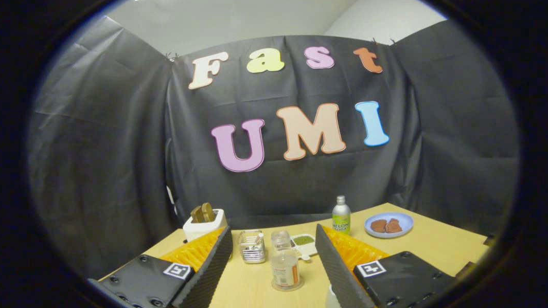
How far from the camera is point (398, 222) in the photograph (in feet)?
1.462

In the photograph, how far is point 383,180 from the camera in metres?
0.785

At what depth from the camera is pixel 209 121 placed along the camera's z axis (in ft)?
2.886

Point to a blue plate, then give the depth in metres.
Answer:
(389,224), 0.450 metres

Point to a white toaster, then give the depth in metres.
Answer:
(204, 227), 0.404 metres

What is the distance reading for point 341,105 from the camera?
2.815 ft

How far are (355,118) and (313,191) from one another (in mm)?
516

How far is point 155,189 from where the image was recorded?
0.673 m

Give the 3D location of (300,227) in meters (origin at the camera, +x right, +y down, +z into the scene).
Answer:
(0.109, 0.355, 0.642)

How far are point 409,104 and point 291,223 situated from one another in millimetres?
1142

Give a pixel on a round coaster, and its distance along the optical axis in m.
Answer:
(287,288), 0.269 m

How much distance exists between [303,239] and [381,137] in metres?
0.756

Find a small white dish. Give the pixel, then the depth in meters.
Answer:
(305, 243), 0.473 meters

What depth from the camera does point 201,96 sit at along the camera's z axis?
89.2 cm

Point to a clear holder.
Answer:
(252, 247)

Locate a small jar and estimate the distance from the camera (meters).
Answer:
(280, 238), 0.278 meters

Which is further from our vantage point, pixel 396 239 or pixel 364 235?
pixel 364 235

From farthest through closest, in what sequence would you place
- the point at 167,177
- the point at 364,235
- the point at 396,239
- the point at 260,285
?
the point at 167,177, the point at 364,235, the point at 396,239, the point at 260,285

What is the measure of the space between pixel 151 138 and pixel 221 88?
20.14 inches

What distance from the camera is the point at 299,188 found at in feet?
2.724

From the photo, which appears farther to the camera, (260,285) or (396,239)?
(396,239)

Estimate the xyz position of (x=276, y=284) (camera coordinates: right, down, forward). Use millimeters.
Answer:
(1, 351, 283)

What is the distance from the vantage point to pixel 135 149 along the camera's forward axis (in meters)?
0.597
